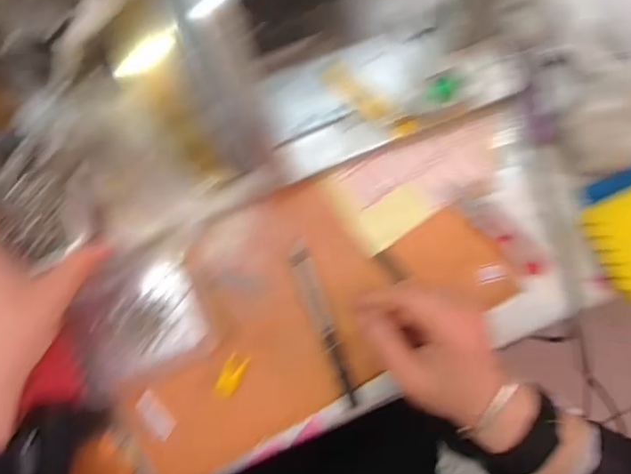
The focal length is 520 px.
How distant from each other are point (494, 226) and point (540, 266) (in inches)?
1.90

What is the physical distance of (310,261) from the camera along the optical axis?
16.47 inches

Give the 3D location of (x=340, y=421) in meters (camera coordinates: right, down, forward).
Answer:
(0.020, 0.144, 0.404)

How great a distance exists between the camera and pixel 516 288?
1.330 ft

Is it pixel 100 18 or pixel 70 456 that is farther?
pixel 70 456

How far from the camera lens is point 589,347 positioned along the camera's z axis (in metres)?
0.987

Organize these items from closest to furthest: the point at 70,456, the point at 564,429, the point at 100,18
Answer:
the point at 100,18 → the point at 564,429 → the point at 70,456

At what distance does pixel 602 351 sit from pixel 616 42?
751 mm

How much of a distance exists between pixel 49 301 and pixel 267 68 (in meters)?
0.229

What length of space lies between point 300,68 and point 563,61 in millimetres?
215

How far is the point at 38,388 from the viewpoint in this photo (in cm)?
38.4

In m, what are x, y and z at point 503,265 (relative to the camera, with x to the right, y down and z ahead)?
(0.151, 0.023, 0.407)

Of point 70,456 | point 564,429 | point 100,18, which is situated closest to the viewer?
point 100,18

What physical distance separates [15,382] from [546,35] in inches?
18.41

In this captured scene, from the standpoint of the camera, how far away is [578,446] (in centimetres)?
34.0

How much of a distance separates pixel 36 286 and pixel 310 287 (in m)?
0.188

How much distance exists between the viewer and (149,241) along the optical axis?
0.408 metres

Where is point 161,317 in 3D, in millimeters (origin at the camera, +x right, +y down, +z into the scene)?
(-122, 64, 423)

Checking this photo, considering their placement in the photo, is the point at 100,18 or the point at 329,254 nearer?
the point at 100,18

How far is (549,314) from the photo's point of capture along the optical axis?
0.399 metres

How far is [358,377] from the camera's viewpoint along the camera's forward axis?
40.3 centimetres

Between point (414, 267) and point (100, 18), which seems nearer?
point (100, 18)

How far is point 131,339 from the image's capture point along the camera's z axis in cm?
41.9
